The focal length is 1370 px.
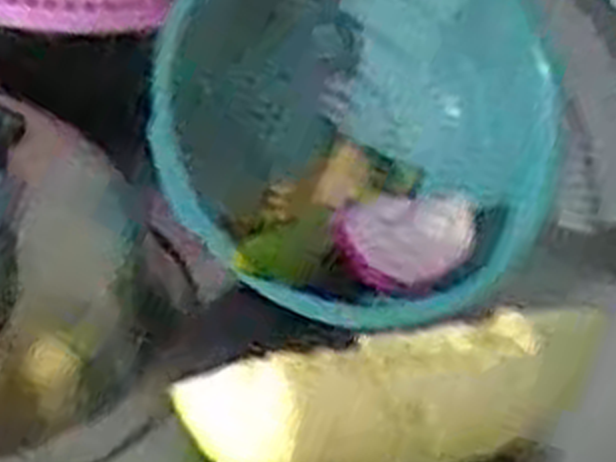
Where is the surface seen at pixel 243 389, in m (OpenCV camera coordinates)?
(-0.033, 0.080, 0.696)

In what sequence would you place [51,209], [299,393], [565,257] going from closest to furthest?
[299,393] < [51,209] < [565,257]

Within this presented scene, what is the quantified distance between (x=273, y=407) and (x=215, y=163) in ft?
1.453

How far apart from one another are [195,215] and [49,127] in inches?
4.12

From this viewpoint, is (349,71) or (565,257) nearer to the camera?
(349,71)

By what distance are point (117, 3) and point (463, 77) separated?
0.241 metres

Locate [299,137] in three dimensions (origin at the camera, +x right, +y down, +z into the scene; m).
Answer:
(-0.007, -0.072, 1.050)

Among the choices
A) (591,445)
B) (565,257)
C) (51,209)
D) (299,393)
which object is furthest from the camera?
(565,257)

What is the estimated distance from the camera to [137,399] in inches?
29.29

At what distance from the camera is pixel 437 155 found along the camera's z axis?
3.258ft

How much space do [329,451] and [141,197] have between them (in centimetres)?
21.4

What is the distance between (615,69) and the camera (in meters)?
0.971

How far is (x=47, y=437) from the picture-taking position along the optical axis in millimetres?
721

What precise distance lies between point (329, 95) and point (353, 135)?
0.035m

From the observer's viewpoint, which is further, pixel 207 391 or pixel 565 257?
pixel 565 257

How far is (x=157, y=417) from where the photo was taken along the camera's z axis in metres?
0.731

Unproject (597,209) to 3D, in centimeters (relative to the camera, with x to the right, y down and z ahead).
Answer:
(21.9, -1.7, 106.3)

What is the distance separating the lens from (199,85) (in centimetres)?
108.1

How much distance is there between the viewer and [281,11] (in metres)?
1.017

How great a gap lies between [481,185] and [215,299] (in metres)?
0.254

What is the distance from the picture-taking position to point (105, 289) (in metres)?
0.817

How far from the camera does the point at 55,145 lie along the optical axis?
2.706ft
